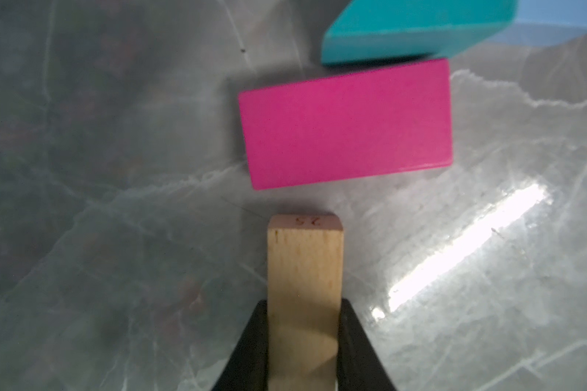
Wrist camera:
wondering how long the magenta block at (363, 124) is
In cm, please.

Best guess, 6.0 centimetres.

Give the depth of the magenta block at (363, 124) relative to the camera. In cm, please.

Estimated at 7.2 centimetres.

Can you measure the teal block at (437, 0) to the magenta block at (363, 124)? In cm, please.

approx 3.1 centimetres

